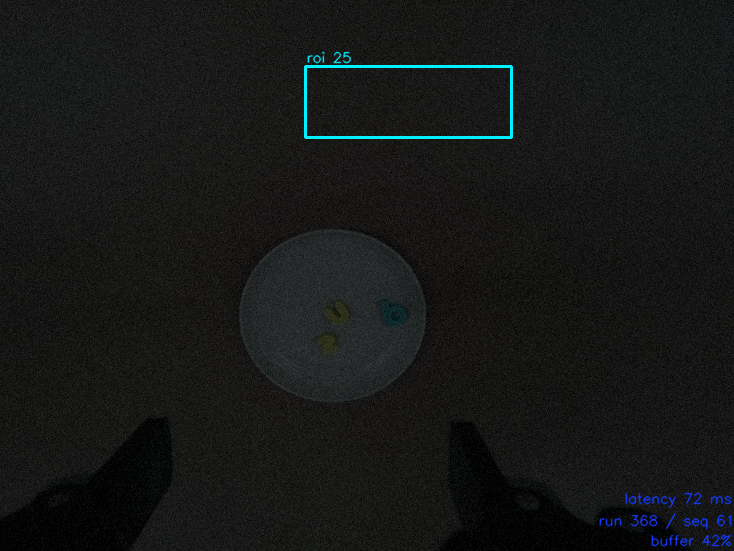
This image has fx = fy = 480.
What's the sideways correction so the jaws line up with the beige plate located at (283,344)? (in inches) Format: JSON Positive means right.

{"right_in": -2.2}

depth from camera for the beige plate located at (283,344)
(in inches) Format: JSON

{"estimate_in": 20.9}

